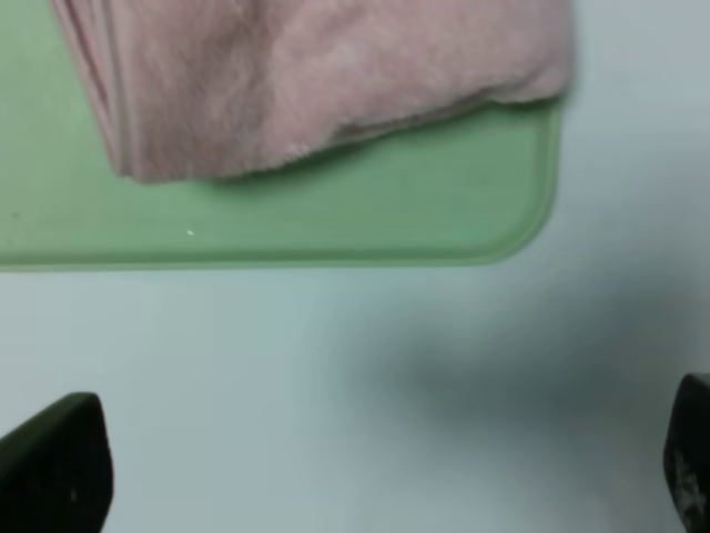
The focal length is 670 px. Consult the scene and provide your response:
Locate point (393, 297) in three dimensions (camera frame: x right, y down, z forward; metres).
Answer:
(0.014, 0.011, 0.282)

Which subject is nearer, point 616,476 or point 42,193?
point 616,476

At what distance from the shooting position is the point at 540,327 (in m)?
0.287

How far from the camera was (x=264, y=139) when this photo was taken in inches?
9.48

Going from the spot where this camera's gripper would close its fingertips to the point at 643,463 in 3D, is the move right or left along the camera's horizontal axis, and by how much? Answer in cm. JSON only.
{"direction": "right", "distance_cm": 3.9}

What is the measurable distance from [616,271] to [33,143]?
240 mm

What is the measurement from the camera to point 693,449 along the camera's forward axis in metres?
0.096

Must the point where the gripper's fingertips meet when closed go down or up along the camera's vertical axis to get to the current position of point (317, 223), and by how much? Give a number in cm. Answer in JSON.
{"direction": "up", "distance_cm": 4.9}

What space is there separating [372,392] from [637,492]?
190mm

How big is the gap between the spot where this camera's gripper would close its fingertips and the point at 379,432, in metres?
0.175

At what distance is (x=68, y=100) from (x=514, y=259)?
7.37 inches

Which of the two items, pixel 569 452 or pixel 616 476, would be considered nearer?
pixel 616 476

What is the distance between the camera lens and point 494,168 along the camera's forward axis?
0.269 m

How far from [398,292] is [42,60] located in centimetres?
16.5

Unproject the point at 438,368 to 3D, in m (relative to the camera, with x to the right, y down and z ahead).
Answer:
(0.033, 0.042, 0.289)

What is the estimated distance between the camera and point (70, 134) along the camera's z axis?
0.868 feet

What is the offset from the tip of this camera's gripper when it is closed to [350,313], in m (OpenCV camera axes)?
(-0.008, -0.012, 0.159)

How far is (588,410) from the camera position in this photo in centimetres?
29.6

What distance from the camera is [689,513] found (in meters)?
0.091

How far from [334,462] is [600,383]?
12.1 cm

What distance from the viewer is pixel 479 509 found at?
304mm

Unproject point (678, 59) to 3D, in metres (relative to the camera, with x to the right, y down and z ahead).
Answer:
(0.123, -0.082, 0.264)

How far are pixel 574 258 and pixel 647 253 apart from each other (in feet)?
0.100

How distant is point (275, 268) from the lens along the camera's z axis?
27.9cm

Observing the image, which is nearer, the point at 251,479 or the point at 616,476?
the point at 616,476
